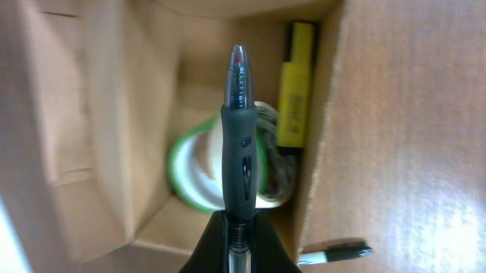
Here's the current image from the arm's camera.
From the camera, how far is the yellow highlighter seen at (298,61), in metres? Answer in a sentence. Along the camera's viewing axis, the yellow highlighter seen at (298,61) is 0.212 m out.
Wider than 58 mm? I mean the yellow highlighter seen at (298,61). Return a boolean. False
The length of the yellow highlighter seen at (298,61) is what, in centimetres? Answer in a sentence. Along its longest axis, the yellow highlighter seen at (298,61) measures 11.2 cm.
